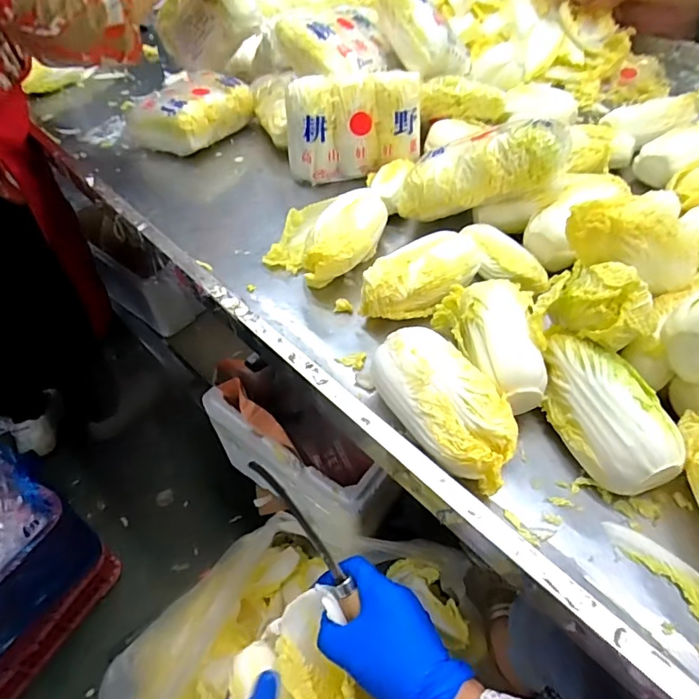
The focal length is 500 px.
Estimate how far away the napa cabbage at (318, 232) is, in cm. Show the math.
Endpoints: (266, 265), (380, 196)
True span ≈ 16.3 cm
Span in the image = √((380 − 266)² + (265 − 196)²) = 133 px
Depth = focal length × true span ÷ span in the image = 500 × 16.3 ÷ 133 = 61.3 cm
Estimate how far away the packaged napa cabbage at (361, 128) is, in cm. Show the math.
Endpoints: (286, 126), (421, 126)
True span ≈ 19.0 cm
Span in the image = 421 − 286 = 135 px
Depth = focal length × true span ÷ span in the image = 500 × 19.0 ÷ 135 = 70.4 cm
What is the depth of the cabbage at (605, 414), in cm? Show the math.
Endpoints: (552, 335), (656, 487)
True span ≈ 15.3 cm
Span in the image = √((656 − 552)² + (487 − 335)²) = 184 px
Depth = focal length × true span ÷ span in the image = 500 × 15.3 ÷ 184 = 41.6 cm
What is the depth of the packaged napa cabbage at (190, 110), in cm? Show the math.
Endpoints: (134, 143), (246, 84)
True span ≈ 20.8 cm
Span in the image = √((246 − 134)² + (143 − 84)²) = 127 px
Depth = focal length × true span ÷ span in the image = 500 × 20.8 ÷ 127 = 81.9 cm
